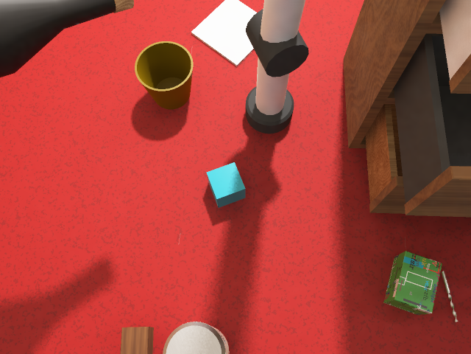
The box at [413, 283] sits 55.2 cm from the camera.
The camera sees the tile at [227, 31] at a depth of 73.9 cm.
The extra depth of the cup at [165, 73] over the point at [190, 344] is 24.0 cm.
The distance from the camera to the point at [87, 142] is 67.8 cm.
In the comparison between the point at [466, 214] and the point at [139, 138], the closer to the camera is the point at [466, 214].
